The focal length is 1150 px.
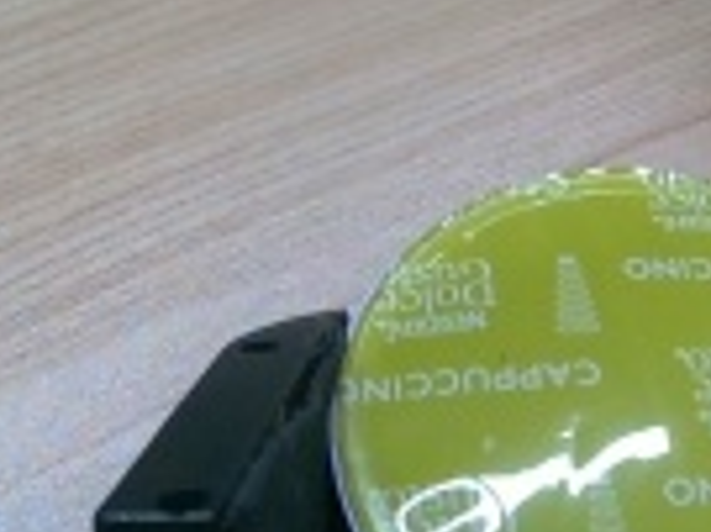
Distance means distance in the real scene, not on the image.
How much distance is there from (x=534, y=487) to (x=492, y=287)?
0.056 feet

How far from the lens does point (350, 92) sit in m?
0.167

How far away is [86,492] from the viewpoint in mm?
136

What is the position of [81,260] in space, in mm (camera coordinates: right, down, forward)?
(-34, 0, 153)

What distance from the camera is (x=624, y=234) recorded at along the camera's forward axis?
0.290 ft

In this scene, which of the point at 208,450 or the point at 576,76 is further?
the point at 576,76

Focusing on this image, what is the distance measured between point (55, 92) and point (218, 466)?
105mm

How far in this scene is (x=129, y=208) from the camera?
0.515ft

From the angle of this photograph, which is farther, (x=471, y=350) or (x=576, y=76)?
(x=576, y=76)

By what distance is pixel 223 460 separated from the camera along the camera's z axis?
0.074 metres

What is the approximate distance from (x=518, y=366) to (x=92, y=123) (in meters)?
0.099

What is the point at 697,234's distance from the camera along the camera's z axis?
88mm

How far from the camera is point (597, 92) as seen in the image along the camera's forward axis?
166 mm

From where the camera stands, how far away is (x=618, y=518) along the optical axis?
0.074 m

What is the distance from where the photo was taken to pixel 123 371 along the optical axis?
144 millimetres

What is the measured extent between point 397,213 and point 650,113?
4.1 cm

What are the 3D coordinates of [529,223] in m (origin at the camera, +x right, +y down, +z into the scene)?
(0.014, -0.003, 0.089)

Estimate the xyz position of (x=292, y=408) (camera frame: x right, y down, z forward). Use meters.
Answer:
(-0.004, 0.010, 0.082)

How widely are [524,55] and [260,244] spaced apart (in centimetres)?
4.9
